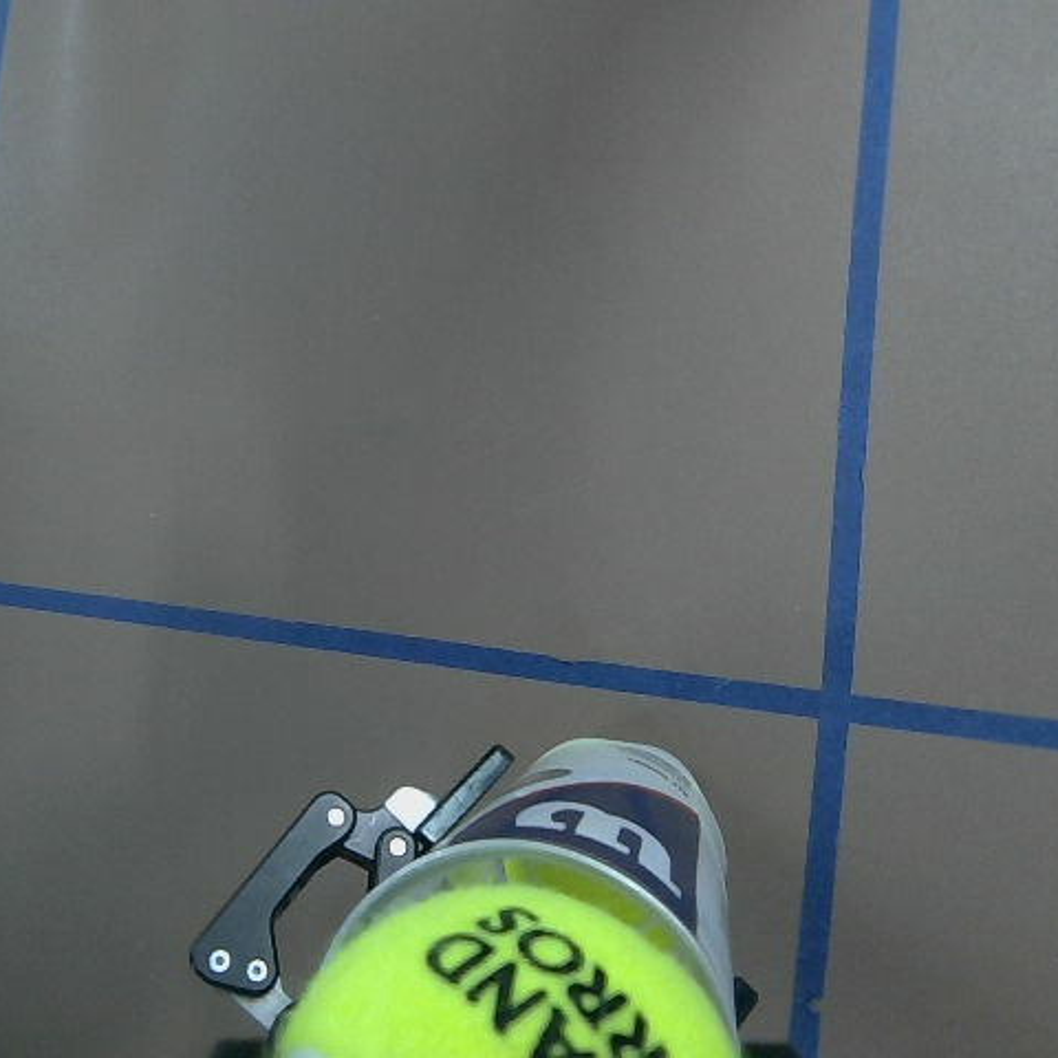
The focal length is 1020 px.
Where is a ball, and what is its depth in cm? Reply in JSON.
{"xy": [486, 970], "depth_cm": 13.2}
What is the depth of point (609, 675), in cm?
38.2
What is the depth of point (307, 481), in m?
0.424
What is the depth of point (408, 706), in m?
0.402
